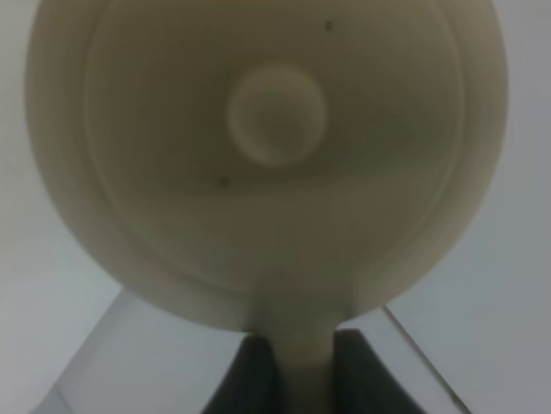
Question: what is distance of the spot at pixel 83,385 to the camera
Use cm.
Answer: 53.5 centimeters

